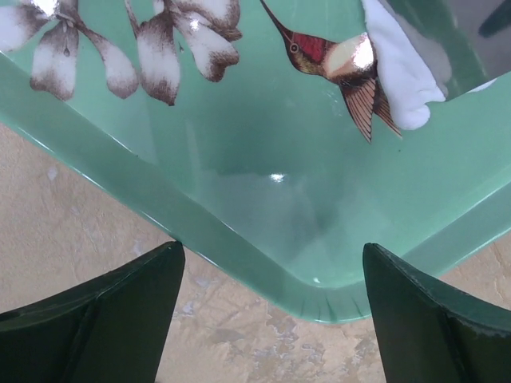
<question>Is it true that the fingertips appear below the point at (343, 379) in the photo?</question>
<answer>No</answer>
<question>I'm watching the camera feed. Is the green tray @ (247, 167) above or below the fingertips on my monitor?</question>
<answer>Above</answer>
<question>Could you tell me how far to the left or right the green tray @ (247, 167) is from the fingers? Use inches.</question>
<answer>Left 0.4 in</answer>
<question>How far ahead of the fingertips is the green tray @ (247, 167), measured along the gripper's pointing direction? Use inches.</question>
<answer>1.1 in</answer>
